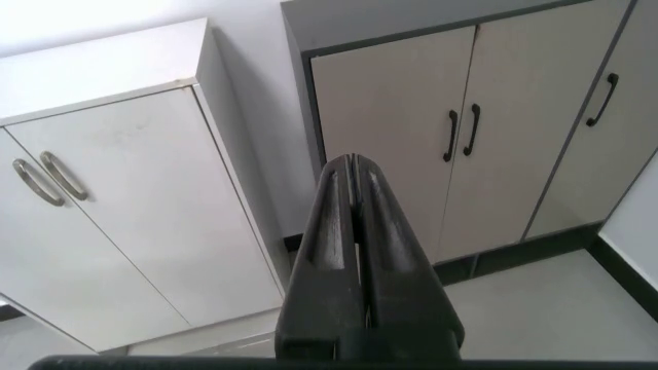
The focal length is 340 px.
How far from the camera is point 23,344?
1023 millimetres

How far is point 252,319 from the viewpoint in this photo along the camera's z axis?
1055 millimetres

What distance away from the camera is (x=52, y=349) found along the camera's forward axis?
1.00 metres

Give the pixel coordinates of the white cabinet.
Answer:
(134,195)
